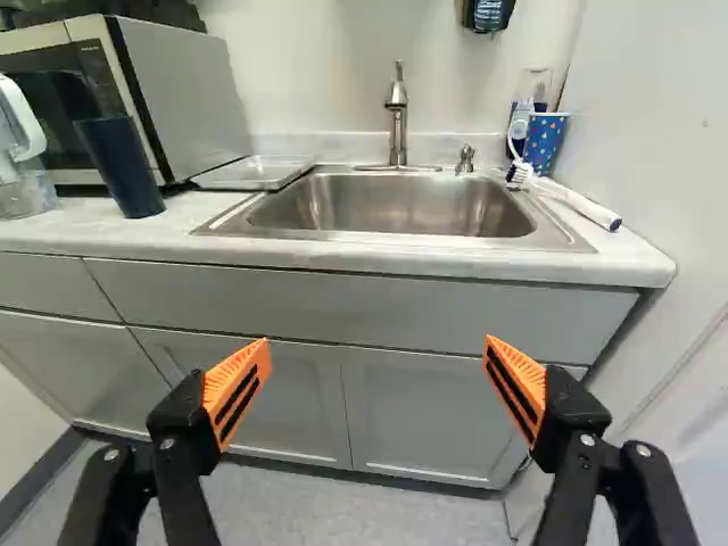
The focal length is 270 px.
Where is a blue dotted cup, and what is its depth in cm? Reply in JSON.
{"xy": [547, 127], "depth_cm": 63.3}
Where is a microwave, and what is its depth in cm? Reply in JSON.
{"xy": [87, 67], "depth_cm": 46.7}
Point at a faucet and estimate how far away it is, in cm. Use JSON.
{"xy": [395, 102], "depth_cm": 72.2}
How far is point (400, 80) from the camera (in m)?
0.732
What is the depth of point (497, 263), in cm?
37.5
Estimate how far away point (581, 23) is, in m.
0.614
